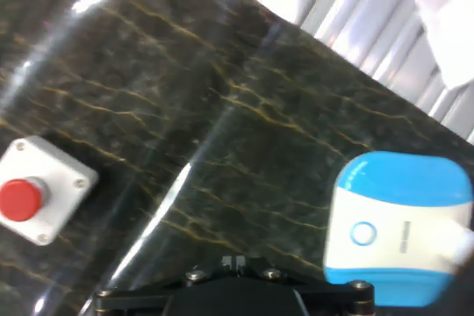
How about the button, does it exceed 1 centimetre across? Yes or no?
yes

From where the camera stands, is the grey box or the button closer?
Checking the grey box against the button, the one with less depth is the grey box.

How far would I have to move to get from the button at x=363, y=233 to the grey box at x=22, y=201 in a straight line? Roughly is fine.
Measured point to point, the button and the grey box are 33 centimetres apart.

